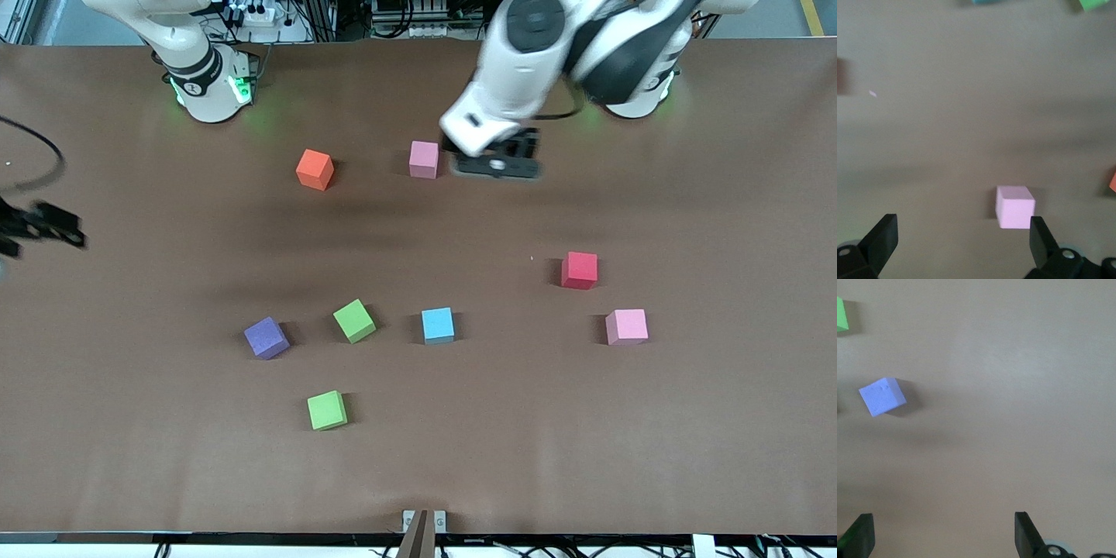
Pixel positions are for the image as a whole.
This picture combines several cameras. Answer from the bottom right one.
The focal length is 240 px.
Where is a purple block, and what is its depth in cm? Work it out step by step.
Pixel: (882, 396)
Edges: (866, 404), (899, 388)
Size in pixels = √((899 − 866)² + (404 − 388)²) = 37 px
Real size ≈ 7.5 cm
Depth = focal length × real size / size in pixels = 240 × 7.5 / 37 = 48.6 cm
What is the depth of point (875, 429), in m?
0.545
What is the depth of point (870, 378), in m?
0.520
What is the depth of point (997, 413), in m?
0.522
